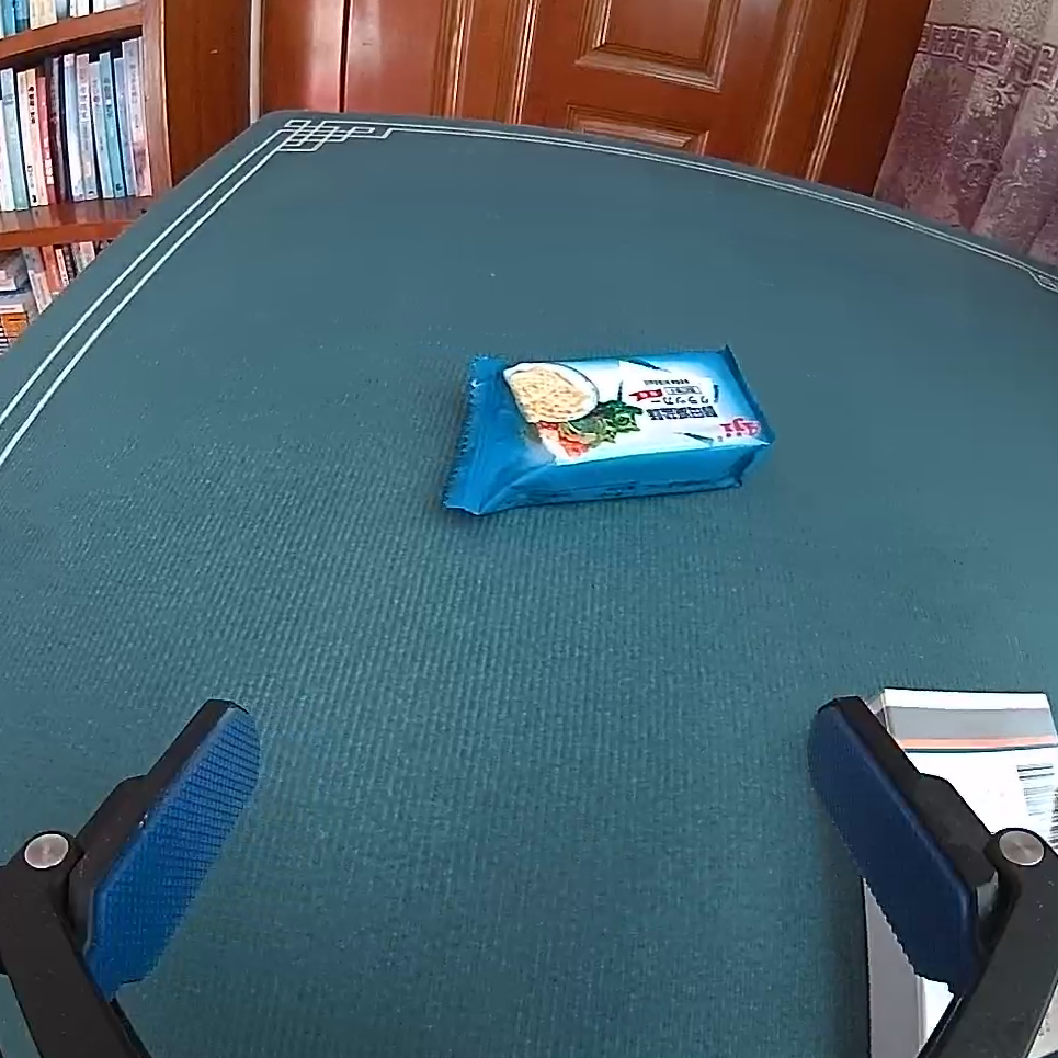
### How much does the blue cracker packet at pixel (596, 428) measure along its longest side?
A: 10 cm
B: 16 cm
A

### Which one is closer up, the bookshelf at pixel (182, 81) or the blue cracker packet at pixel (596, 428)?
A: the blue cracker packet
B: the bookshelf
A

